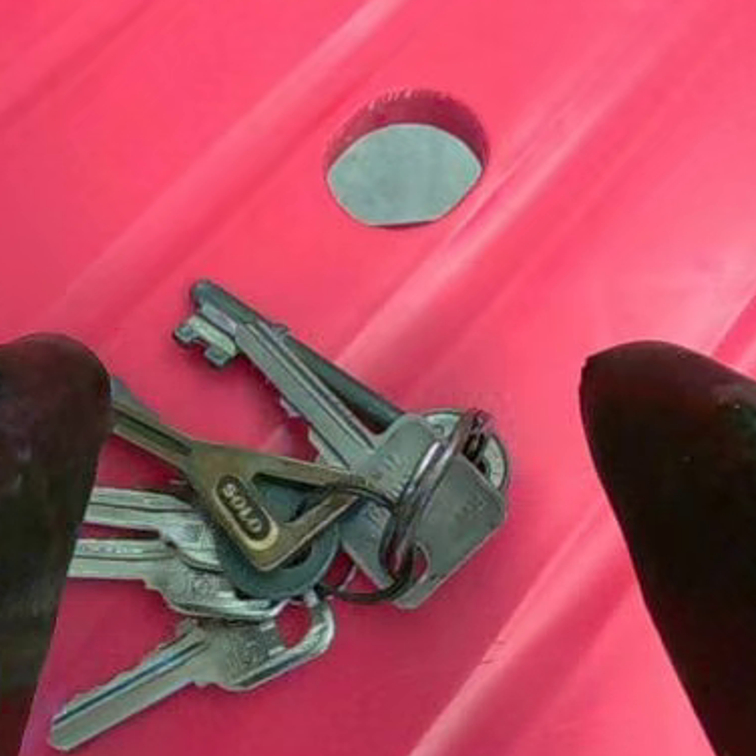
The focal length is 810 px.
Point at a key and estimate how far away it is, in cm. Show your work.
Pixel: (236, 656)
Edges: (63, 706), (332, 617)
Span in the image = sqrt((332 - 63)^2 + (706 - 617)^2) = 283 px
Actual span ≈ 4.2 cm
Depth = focal length * actual span / span in the image = 810 * 4.2 / 283 = 12.0 cm
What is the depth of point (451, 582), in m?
0.126
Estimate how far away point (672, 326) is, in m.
0.141
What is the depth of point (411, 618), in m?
0.124
